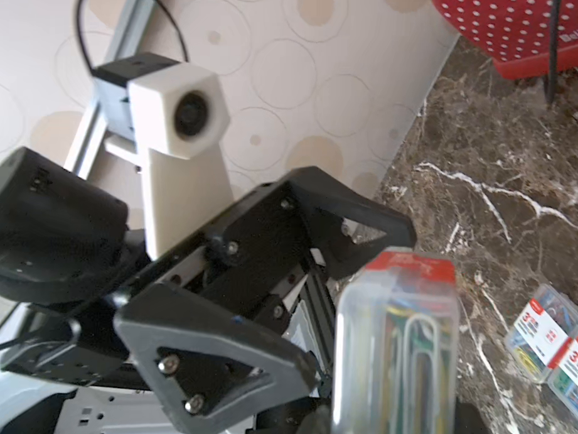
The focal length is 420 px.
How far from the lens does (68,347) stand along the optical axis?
11.51 inches

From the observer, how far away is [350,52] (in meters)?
0.676

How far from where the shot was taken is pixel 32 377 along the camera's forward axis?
0.337 meters

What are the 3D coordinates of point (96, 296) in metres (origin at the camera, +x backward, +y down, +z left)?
(-0.273, 0.040, 0.102)

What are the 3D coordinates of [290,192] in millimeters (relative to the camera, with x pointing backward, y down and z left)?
(-247, -14, -4)

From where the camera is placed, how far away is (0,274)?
0.827ft

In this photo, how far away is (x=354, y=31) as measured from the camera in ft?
2.163

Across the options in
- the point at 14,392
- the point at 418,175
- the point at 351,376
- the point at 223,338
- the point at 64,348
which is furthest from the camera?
the point at 418,175

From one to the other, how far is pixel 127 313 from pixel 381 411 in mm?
127

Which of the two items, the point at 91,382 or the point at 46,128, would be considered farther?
the point at 46,128

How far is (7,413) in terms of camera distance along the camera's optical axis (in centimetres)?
39.7

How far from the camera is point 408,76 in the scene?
706 mm

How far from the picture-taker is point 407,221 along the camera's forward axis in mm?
203

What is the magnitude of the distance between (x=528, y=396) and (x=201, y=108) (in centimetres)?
37.0

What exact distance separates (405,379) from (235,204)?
0.553ft

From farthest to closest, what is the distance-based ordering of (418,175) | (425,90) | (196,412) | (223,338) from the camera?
(425,90) > (418,175) > (196,412) > (223,338)

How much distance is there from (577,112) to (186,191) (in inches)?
15.70

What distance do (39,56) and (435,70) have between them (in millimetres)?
583

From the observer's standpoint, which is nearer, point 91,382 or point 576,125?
point 91,382

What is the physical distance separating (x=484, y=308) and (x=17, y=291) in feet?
1.313

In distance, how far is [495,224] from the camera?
0.453m

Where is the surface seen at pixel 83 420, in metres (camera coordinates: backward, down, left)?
(-0.507, 0.191, 0.199)

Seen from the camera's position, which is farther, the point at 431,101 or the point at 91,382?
the point at 431,101
